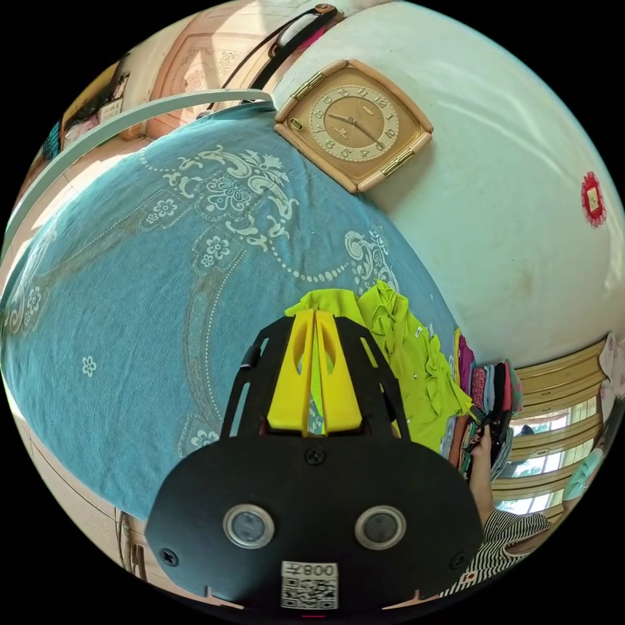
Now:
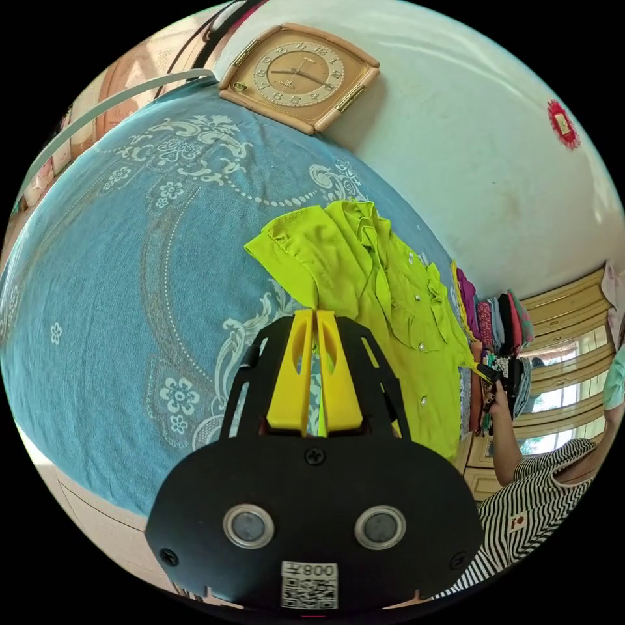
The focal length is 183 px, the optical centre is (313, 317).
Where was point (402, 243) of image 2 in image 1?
[413, 318]
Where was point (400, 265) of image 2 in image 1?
[406, 343]
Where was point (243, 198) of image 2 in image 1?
[283, 271]
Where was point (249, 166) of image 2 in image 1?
[293, 231]
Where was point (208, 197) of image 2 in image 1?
[251, 264]
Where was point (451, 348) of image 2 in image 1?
[441, 418]
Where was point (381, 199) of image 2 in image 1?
[403, 269]
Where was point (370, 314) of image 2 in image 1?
hidden
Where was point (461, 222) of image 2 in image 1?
[473, 294]
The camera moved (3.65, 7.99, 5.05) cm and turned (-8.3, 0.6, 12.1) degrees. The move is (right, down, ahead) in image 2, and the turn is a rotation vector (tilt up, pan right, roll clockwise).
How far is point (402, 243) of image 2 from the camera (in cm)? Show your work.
Match in image 1: (413, 318)
Lens distortion: too large to triangulate
Depth by eye ≈ 49.7 cm
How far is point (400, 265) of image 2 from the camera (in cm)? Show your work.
Match in image 1: (406, 343)
Lens distortion: too large to triangulate
Depth by eye ≈ 45.5 cm
